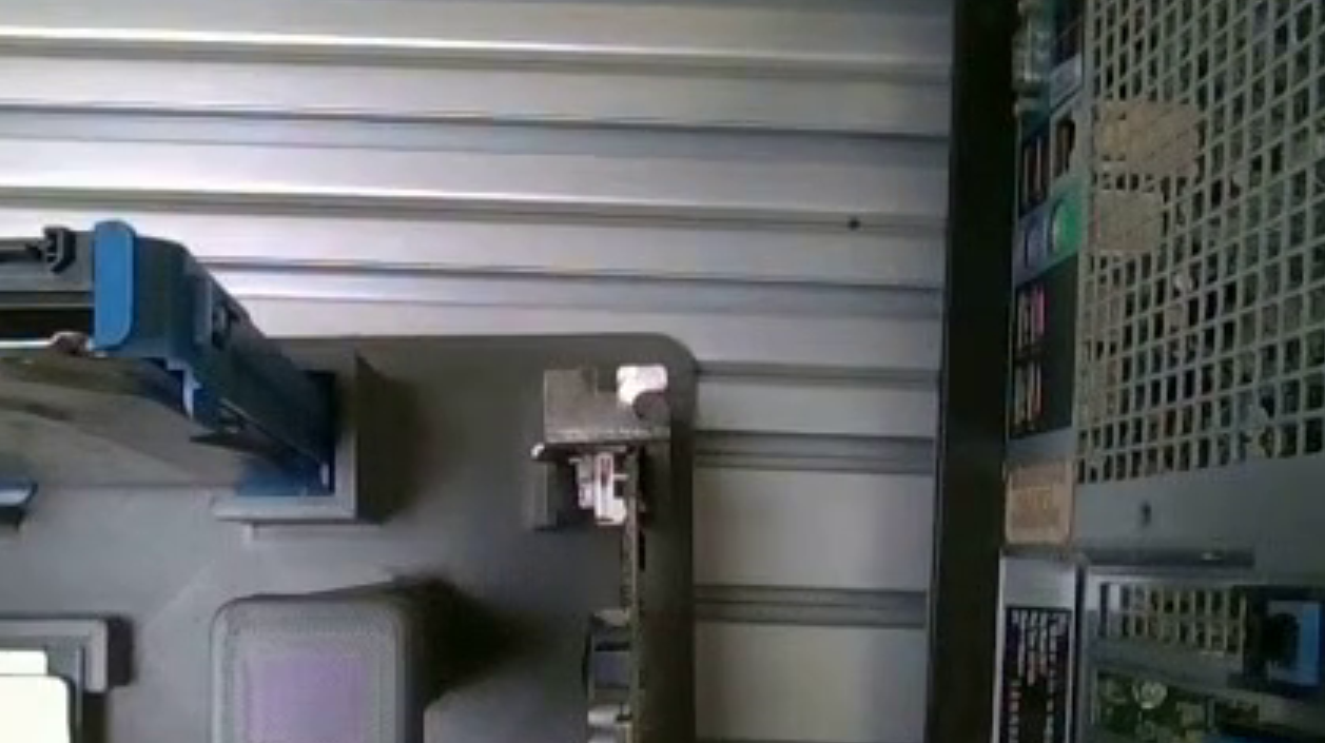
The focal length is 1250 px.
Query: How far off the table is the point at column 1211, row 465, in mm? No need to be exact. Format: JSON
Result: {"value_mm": 110}
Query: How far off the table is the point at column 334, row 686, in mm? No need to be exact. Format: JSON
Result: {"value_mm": 145}
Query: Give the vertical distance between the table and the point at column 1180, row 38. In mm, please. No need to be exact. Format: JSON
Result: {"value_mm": 95}
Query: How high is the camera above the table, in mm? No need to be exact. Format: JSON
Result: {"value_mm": 315}
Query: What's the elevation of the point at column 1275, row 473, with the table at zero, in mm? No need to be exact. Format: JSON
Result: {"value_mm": 128}
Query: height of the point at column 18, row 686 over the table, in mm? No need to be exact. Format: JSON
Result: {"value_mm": 22}
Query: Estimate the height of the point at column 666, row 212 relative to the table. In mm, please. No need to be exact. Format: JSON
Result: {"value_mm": 0}
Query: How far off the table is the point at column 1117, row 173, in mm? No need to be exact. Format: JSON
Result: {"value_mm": 72}
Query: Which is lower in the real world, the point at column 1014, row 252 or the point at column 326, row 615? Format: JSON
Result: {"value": "point at column 1014, row 252"}
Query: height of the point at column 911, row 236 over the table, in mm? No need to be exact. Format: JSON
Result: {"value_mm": 0}
